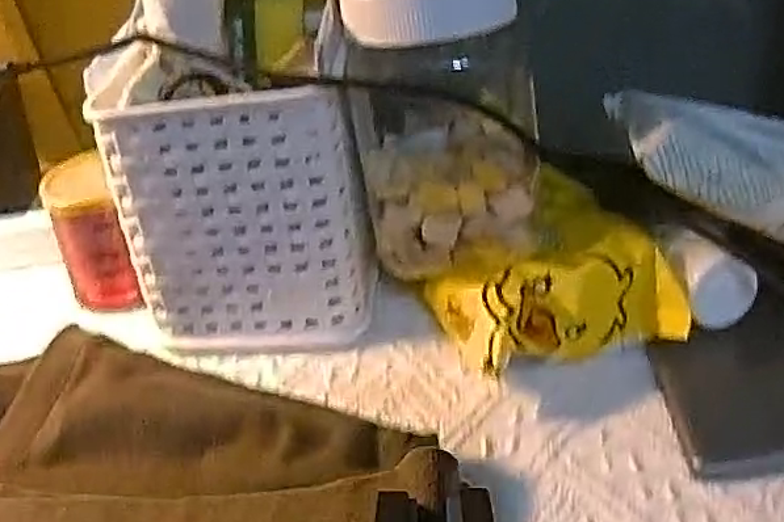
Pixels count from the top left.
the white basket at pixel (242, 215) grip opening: 10 cm
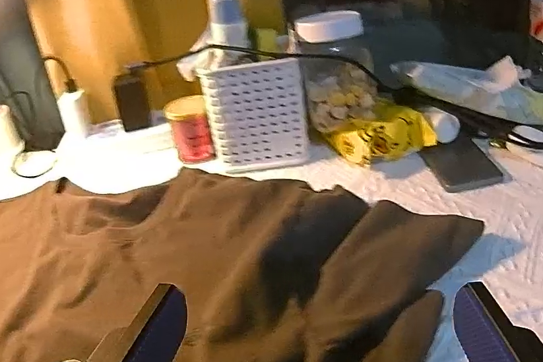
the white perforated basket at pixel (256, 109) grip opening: 9 cm
